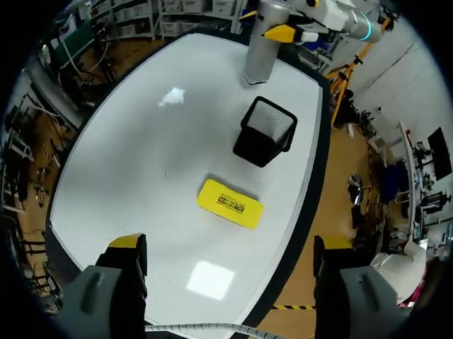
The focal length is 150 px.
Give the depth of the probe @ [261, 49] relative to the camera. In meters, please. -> 0.185 metres
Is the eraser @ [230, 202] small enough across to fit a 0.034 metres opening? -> nope
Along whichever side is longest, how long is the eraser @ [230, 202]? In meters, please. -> 0.110 metres
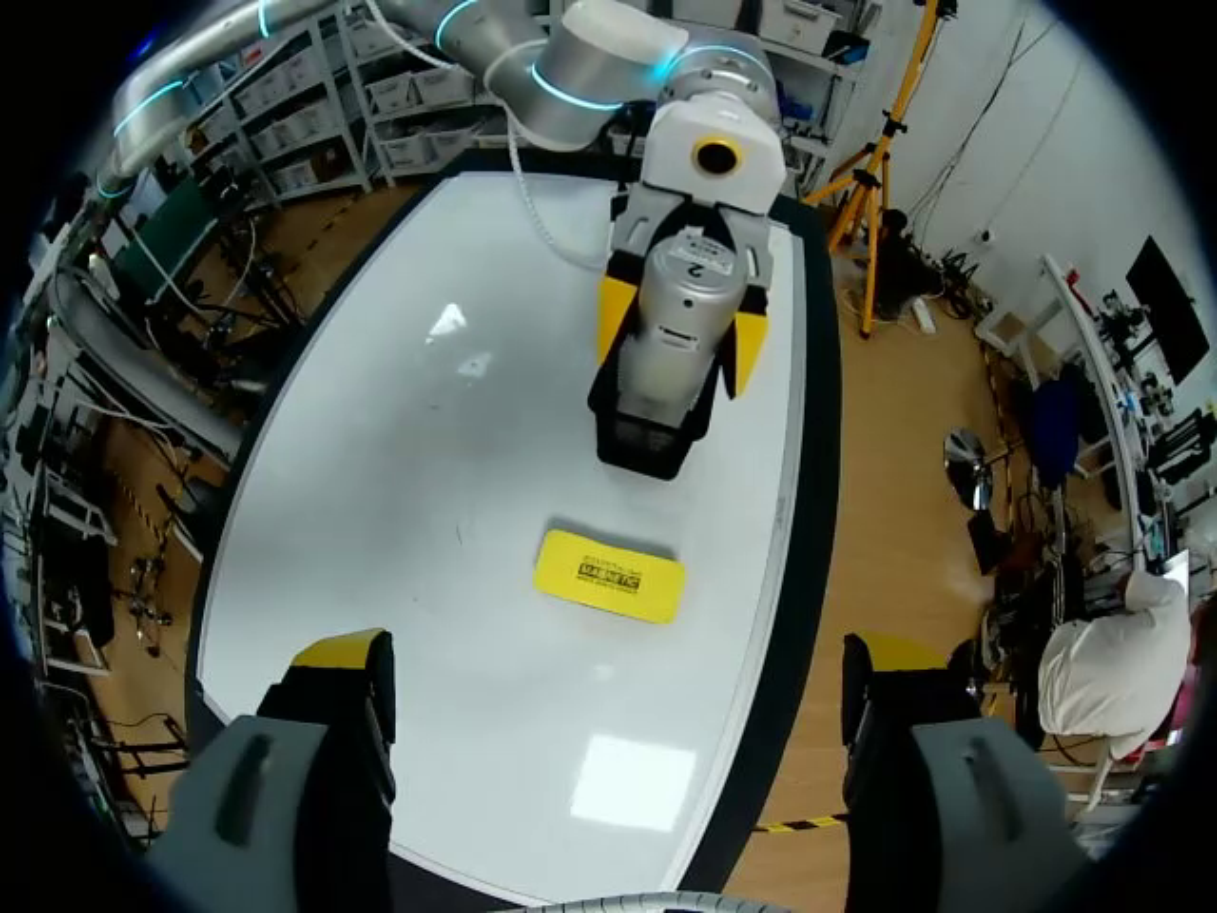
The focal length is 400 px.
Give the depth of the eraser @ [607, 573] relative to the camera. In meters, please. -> 0.287 metres
